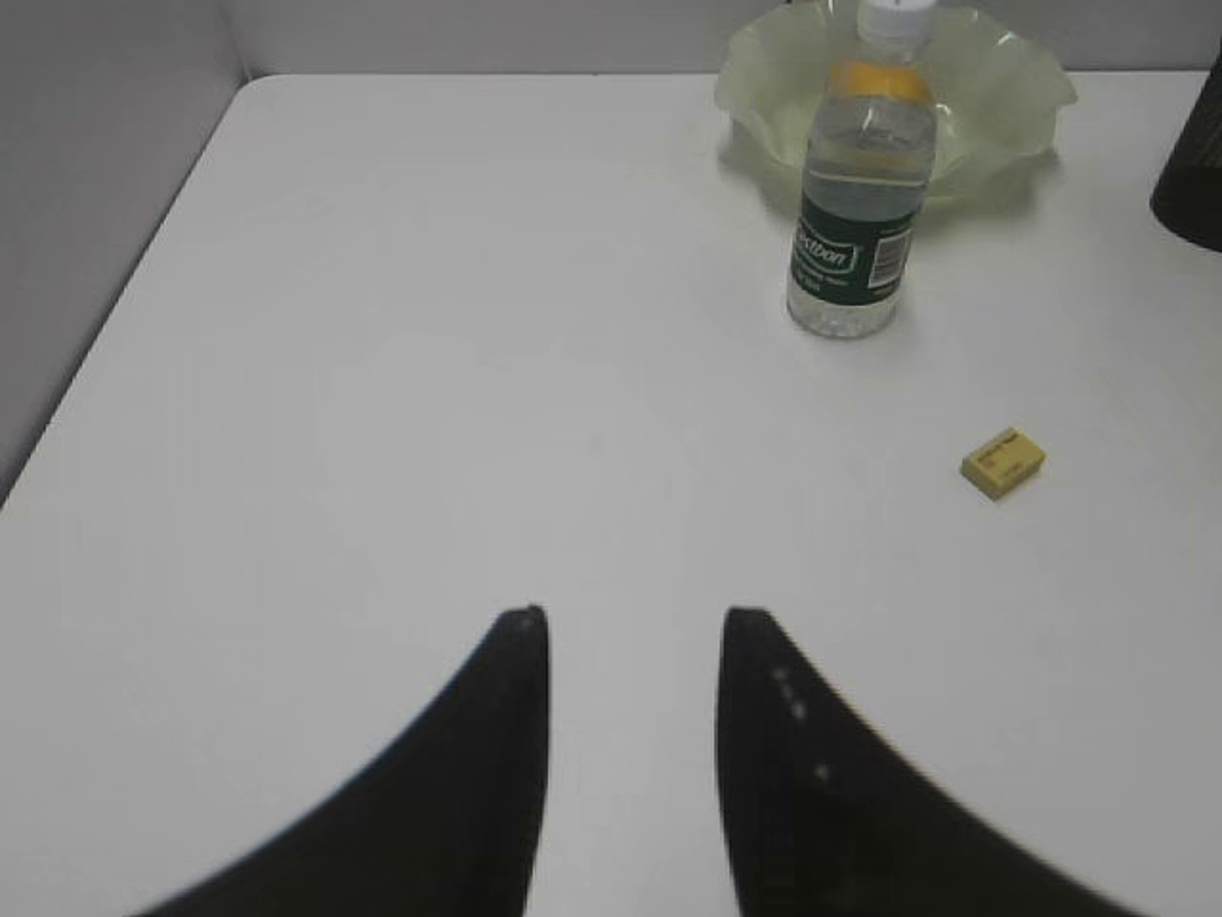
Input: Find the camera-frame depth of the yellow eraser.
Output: 43.1 cm
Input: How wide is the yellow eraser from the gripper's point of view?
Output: 2.2 cm
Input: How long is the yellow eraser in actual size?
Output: 3.4 cm
